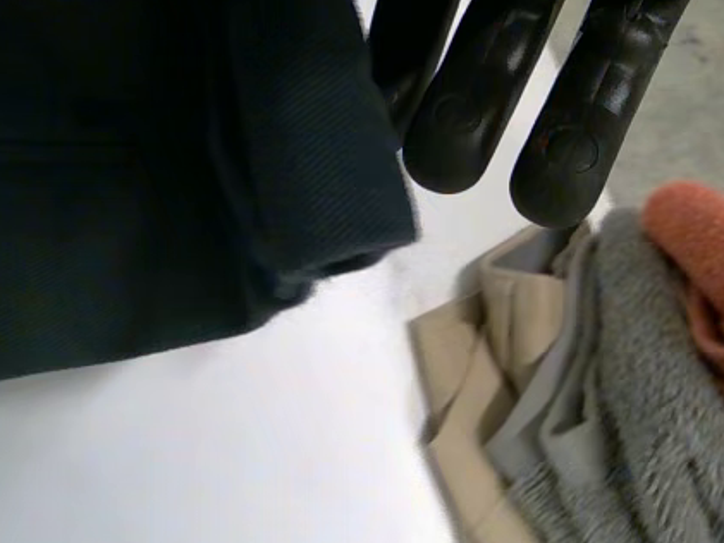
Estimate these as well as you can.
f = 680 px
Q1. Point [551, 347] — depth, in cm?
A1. 28.0cm.

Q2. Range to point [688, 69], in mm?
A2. Its depth is about 551mm.

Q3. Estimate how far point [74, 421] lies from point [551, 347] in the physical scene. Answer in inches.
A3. Roughly 7.3in.

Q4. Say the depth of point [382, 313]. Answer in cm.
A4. 27.3cm or so.

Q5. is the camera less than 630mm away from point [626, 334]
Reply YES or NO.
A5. YES.

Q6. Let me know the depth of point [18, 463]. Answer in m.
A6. Roughly 0.150m.

